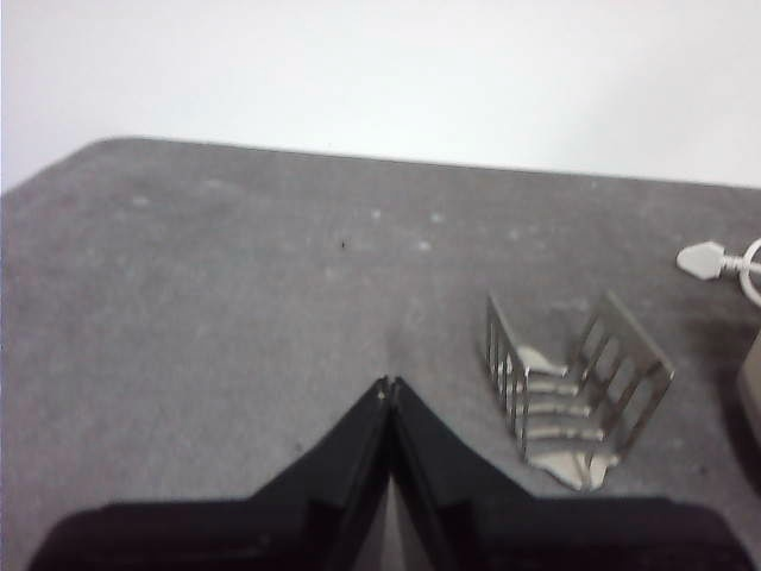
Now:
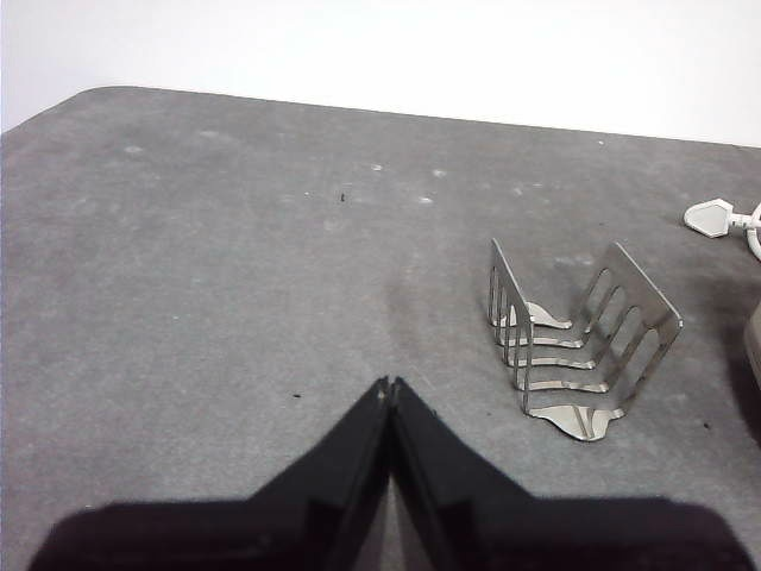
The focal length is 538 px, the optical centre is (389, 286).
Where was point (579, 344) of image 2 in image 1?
[576, 390]
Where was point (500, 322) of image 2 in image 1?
[497, 369]
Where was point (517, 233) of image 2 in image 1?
[514, 278]
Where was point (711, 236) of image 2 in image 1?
[704, 279]
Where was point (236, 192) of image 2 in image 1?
[239, 241]
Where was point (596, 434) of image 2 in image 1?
[594, 482]
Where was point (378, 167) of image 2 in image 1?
[378, 213]
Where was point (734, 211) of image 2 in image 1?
[725, 253]
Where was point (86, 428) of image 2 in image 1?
[92, 484]
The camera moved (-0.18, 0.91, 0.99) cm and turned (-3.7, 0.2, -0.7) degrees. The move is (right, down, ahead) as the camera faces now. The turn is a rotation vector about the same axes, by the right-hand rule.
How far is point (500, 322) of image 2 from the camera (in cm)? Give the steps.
In image 1: (497, 369)
Lens distortion: small
With the camera's turn undone = (497, 369) rotated by (3.7, -0.2, 0.7) degrees = (493, 335)
Disparity in y = 335 − 322 = 13 px
Pixels from centre = 335 − 286 = 49 px
Depth = (focal length × move down − pixels from centre × move ahead) / disparity = (538 × 0.91 − 49 × 0.99) / 13 = (489.58 − 48.51) / 13 = 441.07 / 13 = 33.9 cm
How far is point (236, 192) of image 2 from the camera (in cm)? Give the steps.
In image 1: (239, 241)
Lens distortion: small
With the camera's turn undone = (239, 241) rotated by (3.7, -0.2, 0.7) degrees = (237, 204)
Disparity in y = 204 − 192 = 12 px
Pixels from centre = 204 − 286 = -82 px
Depth = (focal length × move down − pixels from centre × move ahead) / disparity = (538 × 0.91 − (-82) × 0.99) / 12 = (489.58 − (-81.18)) / 12 = 570.76 / 12 = 47.6 cm
